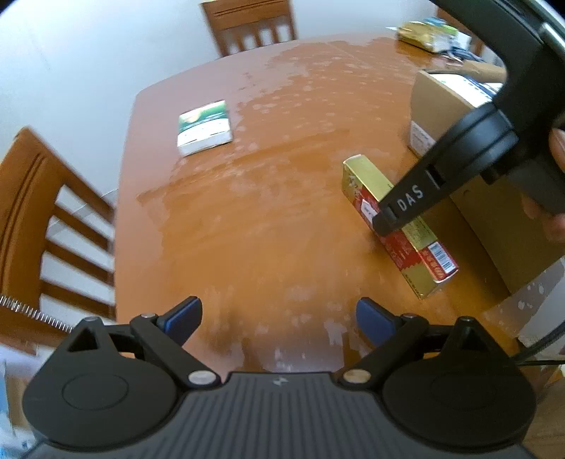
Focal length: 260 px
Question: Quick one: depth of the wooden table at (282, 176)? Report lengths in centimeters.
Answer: 26.8 centimeters

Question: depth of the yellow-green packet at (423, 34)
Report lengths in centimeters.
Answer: 41.8 centimeters

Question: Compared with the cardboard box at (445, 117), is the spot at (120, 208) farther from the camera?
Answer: yes

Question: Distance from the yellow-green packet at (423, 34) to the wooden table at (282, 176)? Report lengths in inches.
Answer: 22.3 inches

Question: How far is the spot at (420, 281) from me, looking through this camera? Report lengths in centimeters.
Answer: 17.4 centimeters

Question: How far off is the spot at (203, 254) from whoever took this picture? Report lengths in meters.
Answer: 0.232 meters

